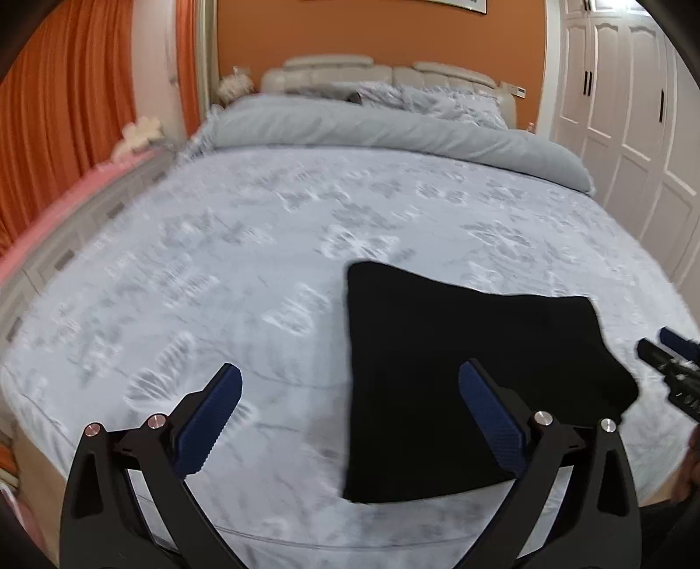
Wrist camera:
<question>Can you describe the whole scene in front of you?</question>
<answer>I'm looking at a bed with a pale grey cover patterned with butterflies, and a piece of black fabric lies on it near my gripper. A rolled grey quilt and pillows are at the head of the bed, against an orange wall. There are orange curtains on the left and white wardrobe doors on the right.</answer>
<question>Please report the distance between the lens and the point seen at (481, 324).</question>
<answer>0.235 m</answer>
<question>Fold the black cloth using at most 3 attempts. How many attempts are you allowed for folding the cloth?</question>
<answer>At most 3 attempts</answer>
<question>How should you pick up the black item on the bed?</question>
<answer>Pinch an edge and lift gently</answer>
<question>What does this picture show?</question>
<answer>It shows a bedroom with a large bed, a black cloth item laid on top of it, and gripper fingers with blue pads in the foreground.</answer>
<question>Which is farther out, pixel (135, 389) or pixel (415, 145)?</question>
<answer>pixel (415, 145)</answer>
